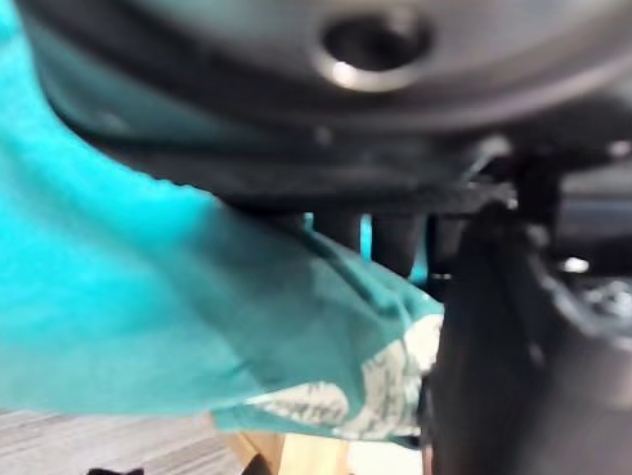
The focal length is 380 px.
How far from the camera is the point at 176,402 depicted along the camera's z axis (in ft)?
0.270

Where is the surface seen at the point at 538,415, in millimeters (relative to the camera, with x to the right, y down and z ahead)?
(27, 21, 42)

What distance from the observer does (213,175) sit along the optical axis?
0.065 metres

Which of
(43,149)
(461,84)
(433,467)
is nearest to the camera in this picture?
(461,84)

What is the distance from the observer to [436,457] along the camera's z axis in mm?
65

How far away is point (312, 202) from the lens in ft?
0.257

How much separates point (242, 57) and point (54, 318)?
0.071 meters

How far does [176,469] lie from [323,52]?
1179mm

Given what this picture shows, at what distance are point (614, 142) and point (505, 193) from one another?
1.7cm

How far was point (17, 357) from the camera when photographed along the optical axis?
8.6 cm

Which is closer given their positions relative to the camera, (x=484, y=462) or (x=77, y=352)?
(x=484, y=462)

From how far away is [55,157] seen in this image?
102mm

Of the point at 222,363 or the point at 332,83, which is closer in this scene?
the point at 332,83

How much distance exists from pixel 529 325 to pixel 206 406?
0.225 feet

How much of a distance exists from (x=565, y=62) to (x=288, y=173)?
0.038 m

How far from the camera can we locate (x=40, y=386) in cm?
8.7

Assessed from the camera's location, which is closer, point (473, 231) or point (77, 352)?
point (473, 231)

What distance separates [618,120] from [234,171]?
53 mm

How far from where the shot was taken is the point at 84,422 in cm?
82.1

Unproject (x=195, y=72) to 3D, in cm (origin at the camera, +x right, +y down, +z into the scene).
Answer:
(-1.4, -1.9, 4.8)

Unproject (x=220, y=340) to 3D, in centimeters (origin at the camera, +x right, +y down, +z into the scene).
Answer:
(-2.1, 2.3, 8.4)

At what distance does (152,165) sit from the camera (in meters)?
0.065

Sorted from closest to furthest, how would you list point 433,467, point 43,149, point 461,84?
point 461,84, point 433,467, point 43,149
